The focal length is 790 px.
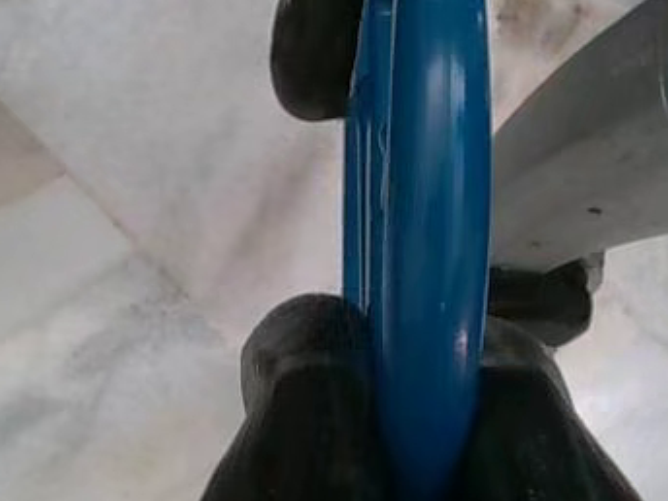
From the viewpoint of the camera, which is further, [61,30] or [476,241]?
[61,30]

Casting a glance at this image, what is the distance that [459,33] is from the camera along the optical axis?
0.223 feet

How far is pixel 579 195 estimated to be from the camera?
0.342 meters

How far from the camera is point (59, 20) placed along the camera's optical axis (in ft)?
2.825

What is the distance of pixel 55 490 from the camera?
0.709 metres

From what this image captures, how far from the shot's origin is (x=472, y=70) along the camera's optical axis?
2.69 inches

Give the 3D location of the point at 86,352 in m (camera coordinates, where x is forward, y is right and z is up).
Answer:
(0.752, -0.237, -0.098)

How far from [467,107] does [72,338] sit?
2.433ft

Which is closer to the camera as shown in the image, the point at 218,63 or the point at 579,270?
the point at 579,270

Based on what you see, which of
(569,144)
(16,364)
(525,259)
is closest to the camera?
(569,144)

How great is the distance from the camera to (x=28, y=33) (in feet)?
2.798

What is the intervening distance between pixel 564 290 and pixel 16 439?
0.530m

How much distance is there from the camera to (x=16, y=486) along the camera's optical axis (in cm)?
70.5

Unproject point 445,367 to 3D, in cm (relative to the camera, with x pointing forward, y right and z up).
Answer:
(6.7, 0.9, -1.0)

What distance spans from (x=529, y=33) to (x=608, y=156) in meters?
0.658

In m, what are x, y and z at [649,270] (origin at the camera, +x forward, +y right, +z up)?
(0.862, 0.340, -0.022)

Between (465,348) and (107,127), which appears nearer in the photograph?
(465,348)

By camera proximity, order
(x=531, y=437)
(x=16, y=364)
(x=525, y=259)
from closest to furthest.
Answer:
(x=531, y=437)
(x=525, y=259)
(x=16, y=364)

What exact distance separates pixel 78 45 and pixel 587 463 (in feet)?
2.879

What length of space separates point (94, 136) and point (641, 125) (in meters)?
0.647

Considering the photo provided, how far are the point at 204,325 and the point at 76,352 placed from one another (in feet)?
0.406

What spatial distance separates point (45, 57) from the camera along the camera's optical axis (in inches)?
33.34

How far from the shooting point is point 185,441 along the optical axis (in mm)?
737
